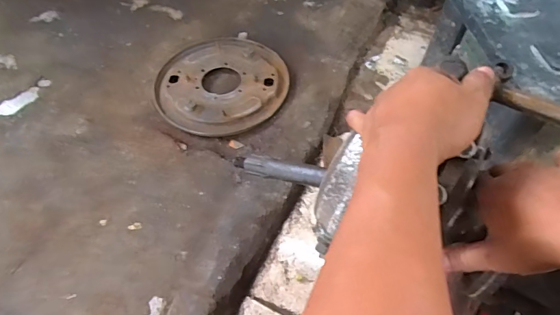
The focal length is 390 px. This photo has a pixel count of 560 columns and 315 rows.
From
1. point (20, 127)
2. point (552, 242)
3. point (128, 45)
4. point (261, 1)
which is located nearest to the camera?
point (552, 242)

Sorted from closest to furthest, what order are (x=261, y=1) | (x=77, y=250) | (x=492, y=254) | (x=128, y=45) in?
(x=492, y=254) → (x=77, y=250) → (x=128, y=45) → (x=261, y=1)

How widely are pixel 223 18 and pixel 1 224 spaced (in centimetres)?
66.5

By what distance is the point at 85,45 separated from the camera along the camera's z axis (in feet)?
2.990

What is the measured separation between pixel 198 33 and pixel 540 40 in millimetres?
718

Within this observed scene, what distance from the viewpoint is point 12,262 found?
63.1 cm

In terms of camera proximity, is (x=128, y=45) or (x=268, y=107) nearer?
(x=268, y=107)

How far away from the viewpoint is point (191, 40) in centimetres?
94.4

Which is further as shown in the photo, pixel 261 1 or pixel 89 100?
pixel 261 1

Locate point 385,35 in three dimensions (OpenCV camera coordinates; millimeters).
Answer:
(273, -313, 999)

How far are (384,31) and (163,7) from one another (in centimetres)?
57.5

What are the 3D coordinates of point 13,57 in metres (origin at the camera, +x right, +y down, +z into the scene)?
(-0.601, -0.226, 0.873)

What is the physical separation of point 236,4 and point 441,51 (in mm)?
529

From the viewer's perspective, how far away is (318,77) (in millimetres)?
877

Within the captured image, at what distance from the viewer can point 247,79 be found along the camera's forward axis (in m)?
0.857

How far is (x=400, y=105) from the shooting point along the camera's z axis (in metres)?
0.287

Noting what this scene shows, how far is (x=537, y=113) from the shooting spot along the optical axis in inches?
16.72

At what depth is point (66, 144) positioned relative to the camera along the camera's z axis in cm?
75.9

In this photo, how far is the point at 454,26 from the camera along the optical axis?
2.562ft

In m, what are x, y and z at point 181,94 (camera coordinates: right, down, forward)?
(-0.213, -0.138, 0.841)

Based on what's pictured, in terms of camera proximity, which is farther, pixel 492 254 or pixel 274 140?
pixel 274 140

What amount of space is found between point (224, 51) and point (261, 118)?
20.2 centimetres

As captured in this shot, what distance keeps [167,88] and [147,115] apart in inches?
3.09
